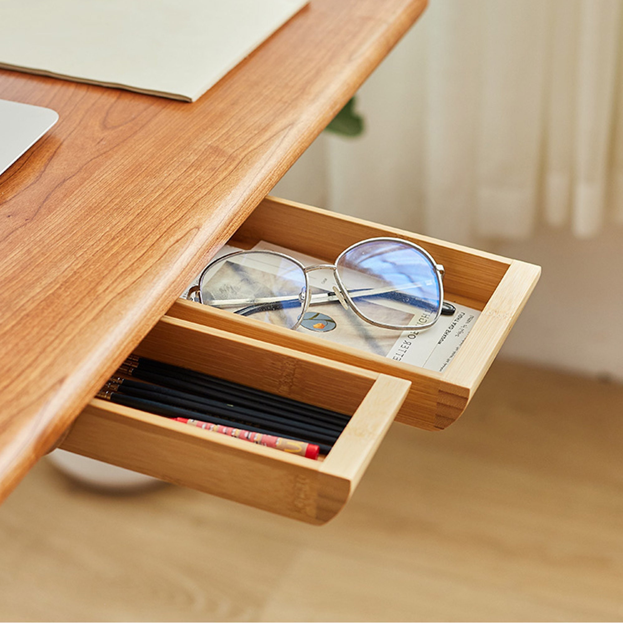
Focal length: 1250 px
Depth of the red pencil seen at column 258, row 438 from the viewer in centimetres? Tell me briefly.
It's 59.6cm away.

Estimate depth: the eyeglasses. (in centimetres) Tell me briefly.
It's 71.5cm away.

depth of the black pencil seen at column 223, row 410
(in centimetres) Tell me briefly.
Around 62.2cm.

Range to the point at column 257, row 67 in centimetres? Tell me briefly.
Looks like 75.5cm.

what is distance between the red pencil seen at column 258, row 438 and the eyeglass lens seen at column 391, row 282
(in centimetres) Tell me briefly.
Around 16.0cm, point to point.

